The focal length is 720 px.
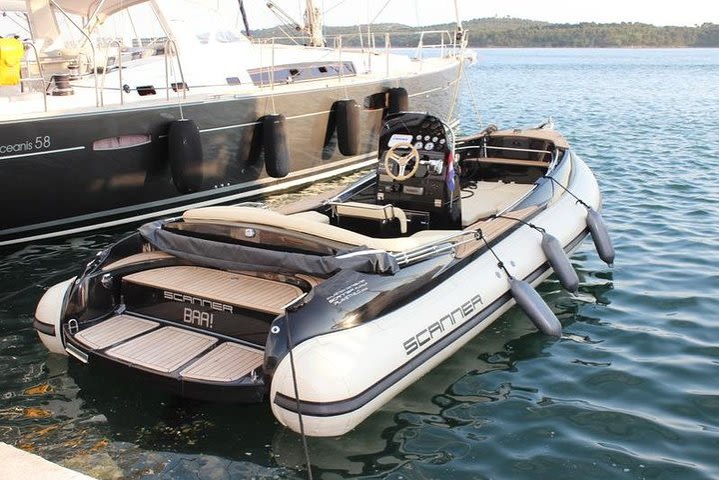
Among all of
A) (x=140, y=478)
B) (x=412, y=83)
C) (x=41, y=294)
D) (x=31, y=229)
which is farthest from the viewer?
(x=412, y=83)

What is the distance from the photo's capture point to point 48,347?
5793mm

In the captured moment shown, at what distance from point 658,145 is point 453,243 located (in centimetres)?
1223

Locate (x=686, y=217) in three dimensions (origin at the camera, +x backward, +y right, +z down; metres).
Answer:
(-10.25, 4.66, -0.32)

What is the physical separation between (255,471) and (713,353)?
160 inches

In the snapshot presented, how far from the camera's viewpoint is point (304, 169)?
1288cm

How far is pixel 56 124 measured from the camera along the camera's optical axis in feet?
29.7

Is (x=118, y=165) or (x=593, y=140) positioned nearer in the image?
(x=118, y=165)

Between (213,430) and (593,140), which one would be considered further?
(593,140)

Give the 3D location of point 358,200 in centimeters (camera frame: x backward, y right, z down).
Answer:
(-775, -2, -42)

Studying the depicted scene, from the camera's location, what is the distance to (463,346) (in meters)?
6.14

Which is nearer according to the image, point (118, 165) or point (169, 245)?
point (169, 245)

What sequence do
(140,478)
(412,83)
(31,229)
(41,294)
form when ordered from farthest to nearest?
1. (412,83)
2. (31,229)
3. (41,294)
4. (140,478)

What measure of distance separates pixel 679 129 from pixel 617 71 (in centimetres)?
3252

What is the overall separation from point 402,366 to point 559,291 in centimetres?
308

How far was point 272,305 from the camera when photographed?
515 cm

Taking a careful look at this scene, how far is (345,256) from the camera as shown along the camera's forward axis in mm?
5137

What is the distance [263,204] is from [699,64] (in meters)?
56.9

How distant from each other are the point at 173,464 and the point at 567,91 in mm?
32326

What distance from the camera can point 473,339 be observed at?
20.7 feet

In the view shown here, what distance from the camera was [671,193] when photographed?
38.5 feet

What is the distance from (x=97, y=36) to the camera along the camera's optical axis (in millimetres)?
13125

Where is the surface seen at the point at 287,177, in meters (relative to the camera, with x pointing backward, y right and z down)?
(-12.57, -1.26, -1.09)
